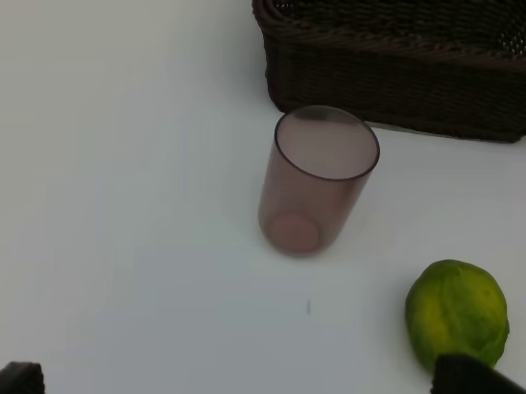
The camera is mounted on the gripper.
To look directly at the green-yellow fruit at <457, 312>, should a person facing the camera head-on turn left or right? left
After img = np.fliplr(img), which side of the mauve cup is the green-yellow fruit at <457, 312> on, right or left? left
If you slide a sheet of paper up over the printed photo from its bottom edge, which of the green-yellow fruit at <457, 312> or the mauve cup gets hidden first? the green-yellow fruit
